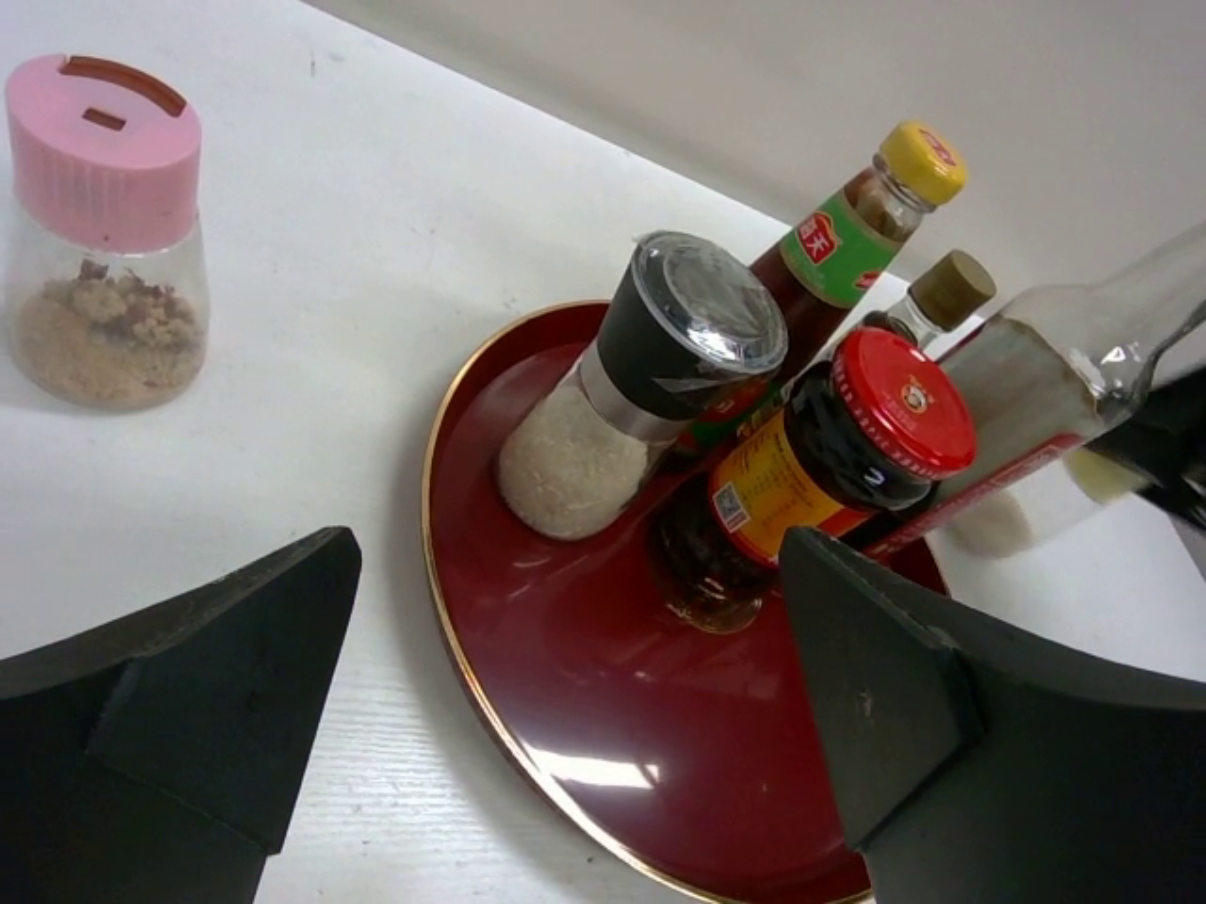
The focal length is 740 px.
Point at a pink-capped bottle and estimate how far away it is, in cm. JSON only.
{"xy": [106, 296], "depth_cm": 22.9}
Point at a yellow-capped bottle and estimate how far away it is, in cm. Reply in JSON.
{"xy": [826, 262], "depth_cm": 28.8}
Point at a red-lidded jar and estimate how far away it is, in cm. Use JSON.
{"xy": [873, 424], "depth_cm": 25.6}
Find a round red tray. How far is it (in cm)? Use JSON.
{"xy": [668, 733], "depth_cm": 30.4}
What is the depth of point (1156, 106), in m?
0.573
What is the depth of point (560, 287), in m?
0.432
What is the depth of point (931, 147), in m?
0.260
